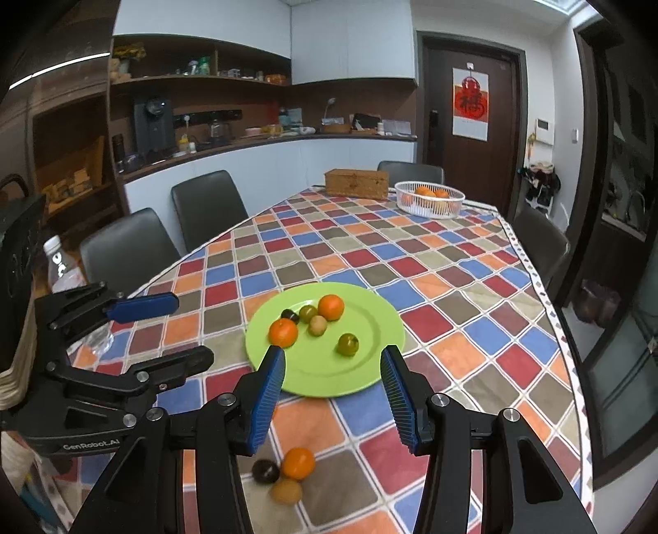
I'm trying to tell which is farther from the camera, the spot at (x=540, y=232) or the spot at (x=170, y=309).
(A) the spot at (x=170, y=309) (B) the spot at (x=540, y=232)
(B)
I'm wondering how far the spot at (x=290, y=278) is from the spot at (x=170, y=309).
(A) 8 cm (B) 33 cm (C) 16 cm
(B)
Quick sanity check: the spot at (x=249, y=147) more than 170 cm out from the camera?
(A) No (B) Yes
(A)
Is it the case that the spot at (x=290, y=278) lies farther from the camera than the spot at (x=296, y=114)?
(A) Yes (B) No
(B)
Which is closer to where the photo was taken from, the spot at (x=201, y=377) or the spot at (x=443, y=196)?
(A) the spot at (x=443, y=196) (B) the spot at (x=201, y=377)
(B)
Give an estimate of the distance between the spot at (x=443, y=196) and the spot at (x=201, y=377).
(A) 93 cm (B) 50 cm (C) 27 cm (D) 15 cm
(A)
